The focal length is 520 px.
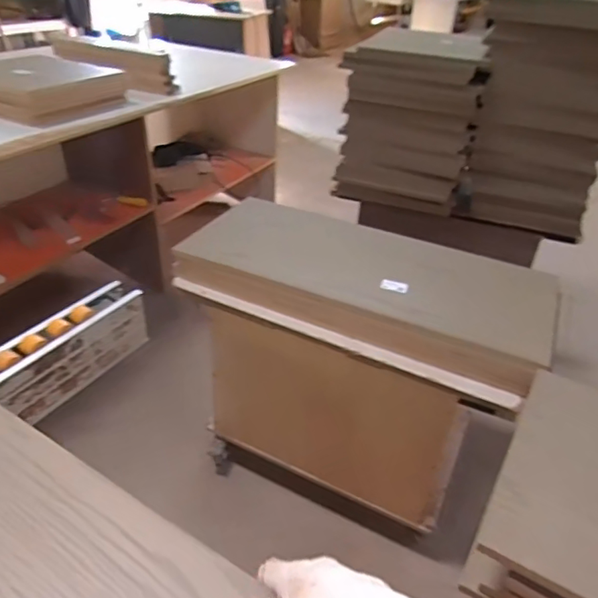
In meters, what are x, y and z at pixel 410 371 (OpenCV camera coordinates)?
(0.237, 0.154, 1.096)

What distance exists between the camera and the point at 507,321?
103.2 cm

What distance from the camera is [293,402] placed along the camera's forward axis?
4.119ft

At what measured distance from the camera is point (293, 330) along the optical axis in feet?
3.930

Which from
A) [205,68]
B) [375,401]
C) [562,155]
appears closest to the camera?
[375,401]

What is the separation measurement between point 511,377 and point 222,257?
0.726 m

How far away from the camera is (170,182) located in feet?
6.862

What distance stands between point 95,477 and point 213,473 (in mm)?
1091

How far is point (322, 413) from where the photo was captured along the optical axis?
1.241 m

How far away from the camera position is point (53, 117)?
165.5cm

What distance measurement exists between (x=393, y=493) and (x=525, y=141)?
3.417 ft

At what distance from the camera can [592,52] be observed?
4.337ft

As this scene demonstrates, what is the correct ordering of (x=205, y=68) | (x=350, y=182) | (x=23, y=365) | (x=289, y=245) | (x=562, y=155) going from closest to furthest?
1. (x=23, y=365)
2. (x=289, y=245)
3. (x=562, y=155)
4. (x=350, y=182)
5. (x=205, y=68)

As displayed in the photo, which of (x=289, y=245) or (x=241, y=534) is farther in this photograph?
(x=241, y=534)

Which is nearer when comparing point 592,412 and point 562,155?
point 592,412

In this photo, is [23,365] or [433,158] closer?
[23,365]

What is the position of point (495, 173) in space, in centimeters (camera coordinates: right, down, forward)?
(58.9, -37.6, 155.1)

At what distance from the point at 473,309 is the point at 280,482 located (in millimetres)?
759

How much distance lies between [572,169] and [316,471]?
1107 mm

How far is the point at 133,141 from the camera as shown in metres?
1.925

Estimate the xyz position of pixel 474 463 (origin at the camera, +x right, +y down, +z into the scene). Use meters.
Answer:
(0.508, 0.475, 1.490)

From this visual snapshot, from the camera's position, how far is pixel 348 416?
121.7 centimetres

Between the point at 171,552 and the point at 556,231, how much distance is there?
58.35 inches
